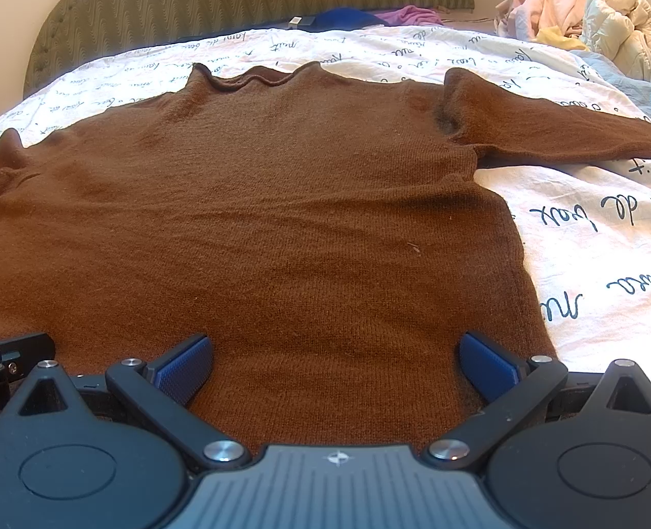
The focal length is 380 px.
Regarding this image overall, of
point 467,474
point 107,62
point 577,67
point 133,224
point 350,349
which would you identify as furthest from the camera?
point 107,62

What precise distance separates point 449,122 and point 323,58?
255mm

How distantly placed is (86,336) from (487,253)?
0.190 meters

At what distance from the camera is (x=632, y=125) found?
237 mm

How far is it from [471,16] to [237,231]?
7.322 ft

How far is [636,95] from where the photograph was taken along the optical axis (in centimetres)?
32.4

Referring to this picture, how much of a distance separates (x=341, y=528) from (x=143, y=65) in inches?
26.15

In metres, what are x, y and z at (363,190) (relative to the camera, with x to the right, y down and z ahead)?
(0.021, -0.041, 0.208)

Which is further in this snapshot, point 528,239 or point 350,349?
point 528,239

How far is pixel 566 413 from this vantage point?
0.077 m

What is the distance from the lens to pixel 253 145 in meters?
0.275

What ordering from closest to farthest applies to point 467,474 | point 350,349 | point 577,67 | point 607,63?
1. point 467,474
2. point 350,349
3. point 577,67
4. point 607,63

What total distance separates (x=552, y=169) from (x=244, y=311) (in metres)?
0.205

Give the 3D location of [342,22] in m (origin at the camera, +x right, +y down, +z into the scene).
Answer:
(0.040, -0.656, 0.893)

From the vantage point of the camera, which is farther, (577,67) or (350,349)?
(577,67)

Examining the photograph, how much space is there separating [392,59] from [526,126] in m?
0.256

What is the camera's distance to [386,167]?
0.226 metres

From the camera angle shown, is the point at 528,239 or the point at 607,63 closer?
the point at 528,239

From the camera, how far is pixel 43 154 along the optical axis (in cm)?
31.2

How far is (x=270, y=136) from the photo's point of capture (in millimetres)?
285

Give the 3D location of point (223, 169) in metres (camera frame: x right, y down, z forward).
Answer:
(-0.070, -0.064, 0.249)

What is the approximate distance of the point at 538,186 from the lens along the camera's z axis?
0.201m

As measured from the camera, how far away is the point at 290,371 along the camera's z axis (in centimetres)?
13.5
